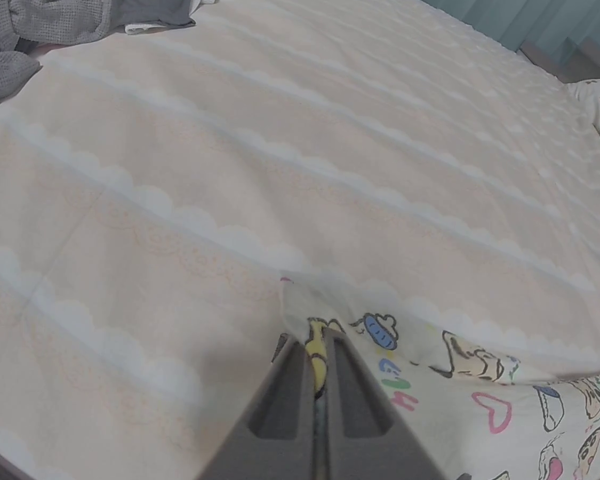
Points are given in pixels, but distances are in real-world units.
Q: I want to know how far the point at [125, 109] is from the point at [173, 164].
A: Just about 7 centimeters.
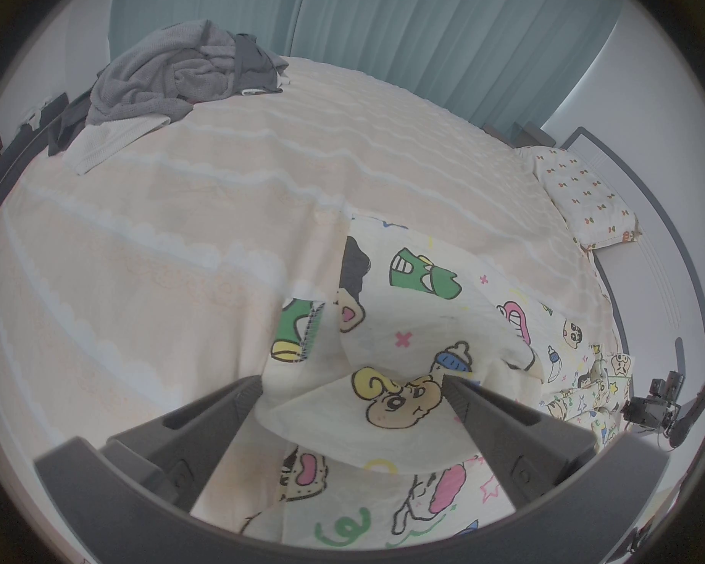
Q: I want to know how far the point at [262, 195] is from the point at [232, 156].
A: Just about 7 centimeters.
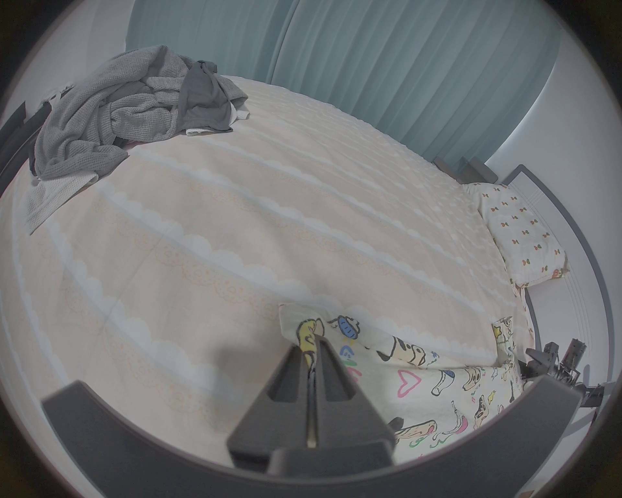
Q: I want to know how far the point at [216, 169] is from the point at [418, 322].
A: Just about 28 centimeters.
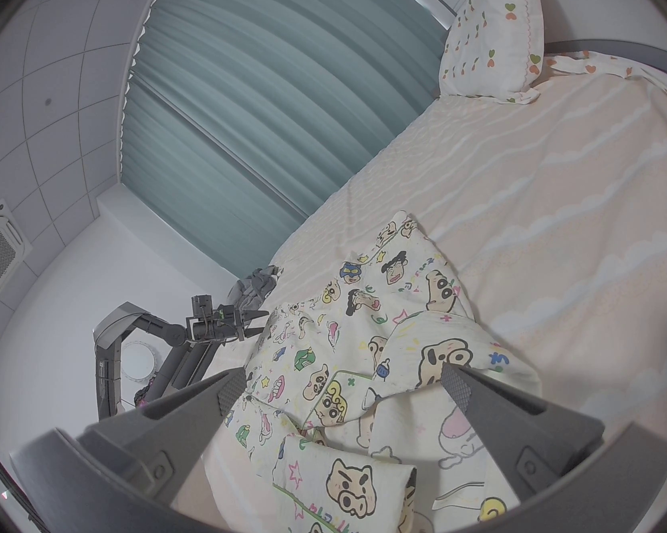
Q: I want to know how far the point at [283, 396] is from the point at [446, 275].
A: Just about 29 centimeters.
